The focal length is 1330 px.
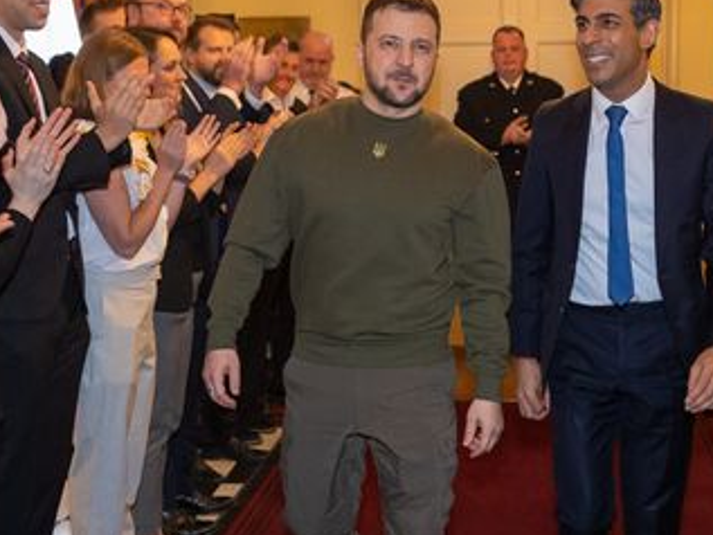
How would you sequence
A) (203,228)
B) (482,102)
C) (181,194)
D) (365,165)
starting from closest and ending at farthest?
(365,165) < (181,194) < (203,228) < (482,102)

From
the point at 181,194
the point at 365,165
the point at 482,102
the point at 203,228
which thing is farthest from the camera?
the point at 482,102

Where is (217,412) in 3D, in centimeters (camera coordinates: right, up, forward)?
(-62, -65, 607)

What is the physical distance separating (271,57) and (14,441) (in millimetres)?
3482

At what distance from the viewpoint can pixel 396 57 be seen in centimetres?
311

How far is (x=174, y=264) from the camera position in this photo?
4.45 metres

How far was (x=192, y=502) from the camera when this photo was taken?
5125 millimetres

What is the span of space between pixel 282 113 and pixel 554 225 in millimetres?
3274

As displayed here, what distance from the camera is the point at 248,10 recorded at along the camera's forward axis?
9.65m

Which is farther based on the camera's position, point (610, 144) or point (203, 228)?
point (203, 228)

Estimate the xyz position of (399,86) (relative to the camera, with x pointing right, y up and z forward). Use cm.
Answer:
(10, 42, 311)

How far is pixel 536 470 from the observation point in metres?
5.65

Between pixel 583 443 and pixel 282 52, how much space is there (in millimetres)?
4672

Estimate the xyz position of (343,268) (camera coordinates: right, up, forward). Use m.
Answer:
(-0.03, 0.00, 3.14)

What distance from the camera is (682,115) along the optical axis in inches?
127

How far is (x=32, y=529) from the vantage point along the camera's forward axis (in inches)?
136

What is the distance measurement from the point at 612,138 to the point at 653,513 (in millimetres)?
935

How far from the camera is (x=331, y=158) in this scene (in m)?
3.15

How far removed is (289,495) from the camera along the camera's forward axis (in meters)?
3.26

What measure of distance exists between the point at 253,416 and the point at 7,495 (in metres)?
3.05

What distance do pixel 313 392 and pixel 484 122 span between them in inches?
224

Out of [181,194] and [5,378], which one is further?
[181,194]

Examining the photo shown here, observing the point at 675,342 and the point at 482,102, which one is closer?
the point at 675,342
